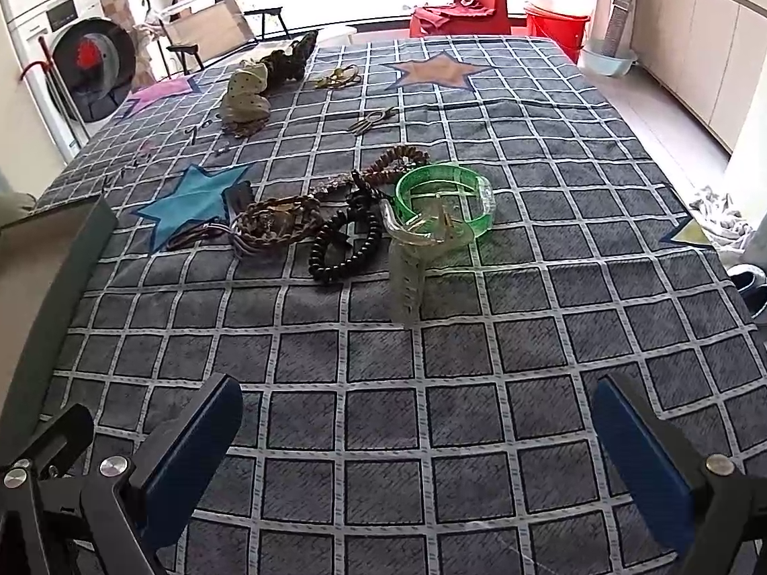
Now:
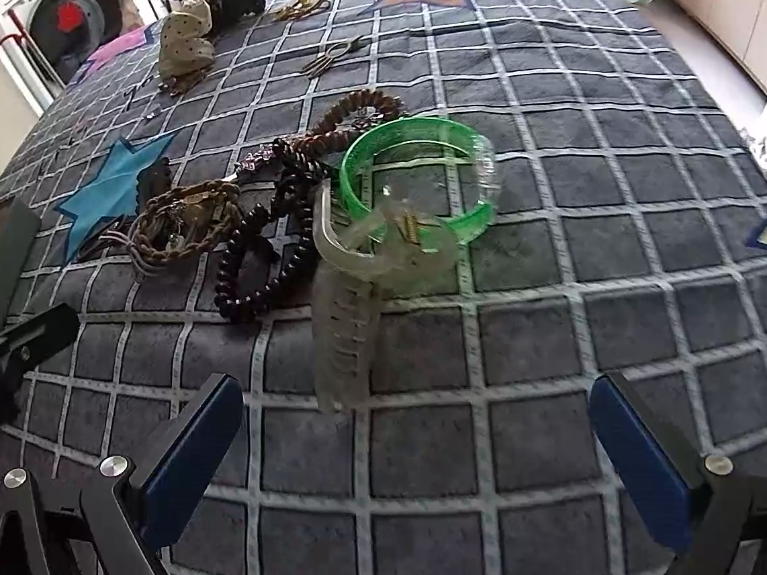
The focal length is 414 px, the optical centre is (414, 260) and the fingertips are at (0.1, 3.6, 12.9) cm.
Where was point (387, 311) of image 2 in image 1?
[429, 275]
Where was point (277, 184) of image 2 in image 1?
[348, 201]
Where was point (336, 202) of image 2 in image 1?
[395, 210]
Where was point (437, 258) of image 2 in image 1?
[462, 239]
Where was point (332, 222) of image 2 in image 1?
[396, 219]
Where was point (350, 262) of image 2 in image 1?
[413, 238]
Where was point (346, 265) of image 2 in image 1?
[411, 240]
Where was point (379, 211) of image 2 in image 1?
[428, 211]
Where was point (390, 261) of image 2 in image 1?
[437, 238]
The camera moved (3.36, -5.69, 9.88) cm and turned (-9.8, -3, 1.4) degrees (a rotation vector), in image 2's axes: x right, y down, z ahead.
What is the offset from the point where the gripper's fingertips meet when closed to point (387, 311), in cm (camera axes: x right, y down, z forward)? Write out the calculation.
Match in image 1: (429, 275)
Lens distortion: small
With the camera's turn undone = (429, 275) rotated by (9.8, 3, -1.4) degrees = (451, 203)
Shift in y = 203 - 311 = -108 px
Pixels from centre = 203 - 260 = -57 px
Depth = (focal length * move down - pixels from centre * move ahead) / shift = (414 * (-5.69) - (-57) * 9.88) / (-108) = (-2355.66 - (-563.16)) / (-108) = -1792.5 / (-108) = 16.6 cm
Right of the camera = (x - centre x) * depth / focal length = (387 - 414) * 16.6 / 414 = -1.1 cm
Down from the camera = (y - centre y) * depth / focal length = (311 - 260) * 16.6 / 414 = 2.0 cm
From the fingertips = (right, down, depth) - fingertips = (-1.1, 2.0, 16.6) - (0.1, 3.6, 12.9) = (-1.2, -1.6, 3.7) cm
Between the fingers? no
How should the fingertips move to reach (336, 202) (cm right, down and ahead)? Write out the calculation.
Match in image 1: (395, 210)
Lens distortion: small
With the camera's turn undone = (395, 210) rotated by (9.8, 3, -1.4) degrees = (414, 136)
Shift in x = 414 - 336 = 78 px
Pixels from centre = 414 - 414 = 0 px
Depth = (focal length * move right - pixels from centre * move ahead) / shift = (414 * 3.36 - 0 * 9.88) / 78 = (1391.04 - 0) / 78 = 1391.04 / 78 = 17.8 cm
Right of the camera = (x - centre x) * depth / focal length = (336 - 414) * 17.8 / 414 = -3.4 cm
Down from the camera = (y - centre y) * depth / focal length = (202 - 260) * 17.8 / 414 = -2.5 cm
From the fingertips = (right, down, depth) - fingertips = (-3.4, -2.5, 17.8) - (0.1, 3.6, 12.9) = (-3.5, -6.1, 4.9) cm
Between the fingers? no
